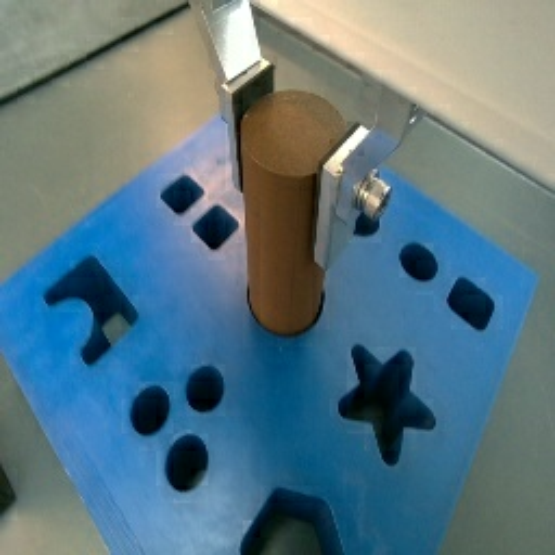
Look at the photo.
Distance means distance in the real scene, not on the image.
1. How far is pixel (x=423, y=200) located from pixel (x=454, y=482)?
135 millimeters
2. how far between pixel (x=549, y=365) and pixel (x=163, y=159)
289 millimeters
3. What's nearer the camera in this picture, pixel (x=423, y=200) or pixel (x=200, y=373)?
pixel (x=200, y=373)
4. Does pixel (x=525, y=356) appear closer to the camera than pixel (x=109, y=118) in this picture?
yes
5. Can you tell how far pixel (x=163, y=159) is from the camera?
241 millimeters
